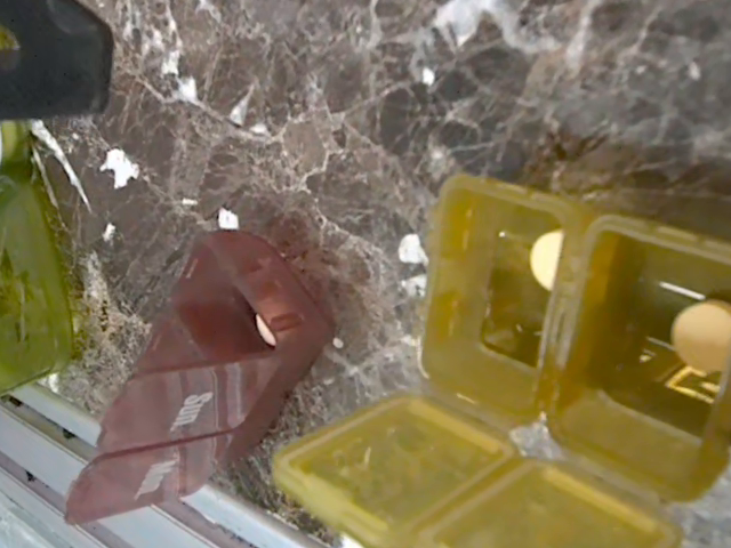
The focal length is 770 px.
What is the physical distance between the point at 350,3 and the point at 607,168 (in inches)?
2.82

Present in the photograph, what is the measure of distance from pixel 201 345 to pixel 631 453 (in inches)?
4.52

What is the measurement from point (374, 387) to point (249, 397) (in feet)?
0.103

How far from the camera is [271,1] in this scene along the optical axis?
0.644ft

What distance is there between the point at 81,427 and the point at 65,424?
0.013 m

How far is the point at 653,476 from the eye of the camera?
4.98 inches

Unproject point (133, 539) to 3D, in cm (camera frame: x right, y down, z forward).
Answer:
(-8.6, 9.2, 27.7)

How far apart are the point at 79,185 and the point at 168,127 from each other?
5.6 centimetres

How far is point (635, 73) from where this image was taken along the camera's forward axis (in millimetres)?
142

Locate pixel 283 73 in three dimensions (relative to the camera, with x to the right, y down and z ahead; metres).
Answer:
(-0.021, -0.047, 0.197)

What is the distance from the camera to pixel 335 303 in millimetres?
197

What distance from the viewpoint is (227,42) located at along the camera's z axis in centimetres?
20.9

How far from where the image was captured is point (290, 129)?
0.650 feet

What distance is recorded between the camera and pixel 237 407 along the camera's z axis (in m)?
0.184

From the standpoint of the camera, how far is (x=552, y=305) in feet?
0.436

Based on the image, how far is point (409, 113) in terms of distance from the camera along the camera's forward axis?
174 mm

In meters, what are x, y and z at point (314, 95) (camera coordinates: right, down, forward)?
(-0.013, -0.041, 0.192)

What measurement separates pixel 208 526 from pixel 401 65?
0.155 metres
